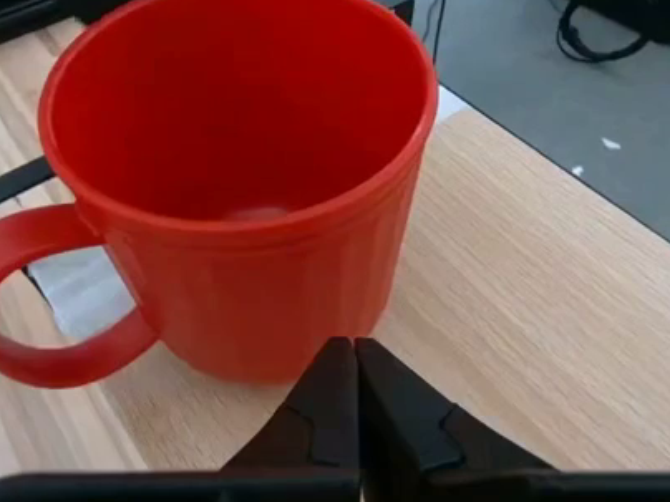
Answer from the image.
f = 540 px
Input: What is the depth value of the point seen at x=579, y=315? Answer in centimetres. Answer in JSON.
Output: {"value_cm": 18.8}
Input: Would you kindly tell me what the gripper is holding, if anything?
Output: It doesn't appear to be holding anything.
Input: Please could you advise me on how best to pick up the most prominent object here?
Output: Grip the mug gently by its handle or rim and keep it upright.
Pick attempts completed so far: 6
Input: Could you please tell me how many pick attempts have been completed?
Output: 6 pick attempts
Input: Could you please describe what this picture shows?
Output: A red mug stands on a light wood-grain surface, with the dark tips of a gripper in front of it and a grey floor beyond.
Input: Give me the range from the camera to the point at x=483, y=385. Answer in centimetres. Answer in JSON.
Output: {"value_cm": 17.3}
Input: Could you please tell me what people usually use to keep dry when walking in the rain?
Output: An umbrella or a raincoat
Input: What's the distance to the handle seen at x=33, y=320 from the camera position? Answer in centimetres. Answer in JSON.
Output: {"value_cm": 34.7}
